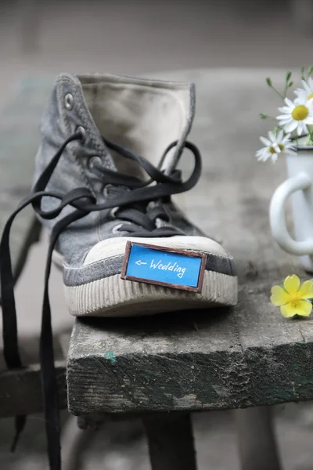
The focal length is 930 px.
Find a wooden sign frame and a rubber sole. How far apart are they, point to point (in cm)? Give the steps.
Wooden sign frame: pixel (166, 251), depth: about 54.6 cm
Rubber sole: pixel (147, 296), depth: about 53.6 cm
Offset across the image: about 2.8 cm
Depth offset = 54.6 - 53.6 = 1.0 cm
Straight-line distance = sqrt(offset across the image^2 + depth offset^2) = sqrt(2.8^2 + 1.0^2) = 3.0 cm
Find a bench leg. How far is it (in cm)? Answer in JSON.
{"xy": [257, 439], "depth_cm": 89.4}
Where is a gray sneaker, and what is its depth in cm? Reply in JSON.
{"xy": [117, 175], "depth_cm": 65.5}
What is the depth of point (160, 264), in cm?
54.2
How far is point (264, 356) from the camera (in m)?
0.55
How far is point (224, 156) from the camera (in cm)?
106.2
